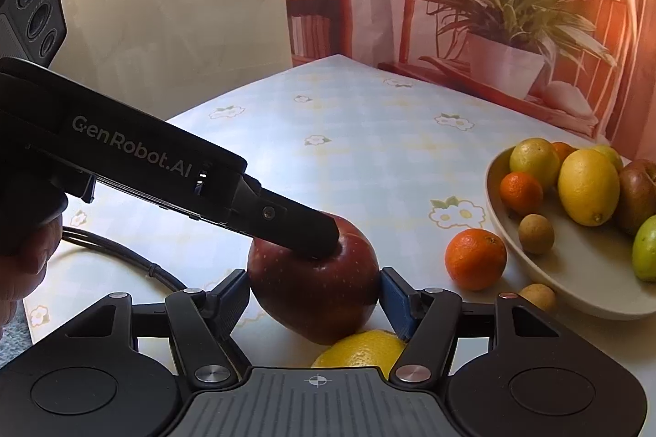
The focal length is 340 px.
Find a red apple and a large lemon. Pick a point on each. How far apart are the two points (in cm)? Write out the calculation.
Red apple: pixel (323, 300), depth ~ 11.9 cm
Large lemon: pixel (589, 189), depth ~ 18.7 cm
Gap in the image plane ~ 19.9 cm
Depth gap = 18.7 - 11.9 = 6.8 cm
Distance = sqrt(gap in the image plane**2 + depth gap**2) = sqrt(19.9**2 + 6.8**2) = 21.0 cm
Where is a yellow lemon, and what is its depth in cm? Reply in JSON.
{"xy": [373, 347], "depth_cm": 11.5}
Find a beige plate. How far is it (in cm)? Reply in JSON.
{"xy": [586, 267], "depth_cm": 18.1}
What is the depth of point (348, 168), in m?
0.302
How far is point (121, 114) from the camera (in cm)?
7.1
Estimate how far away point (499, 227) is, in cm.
19.2
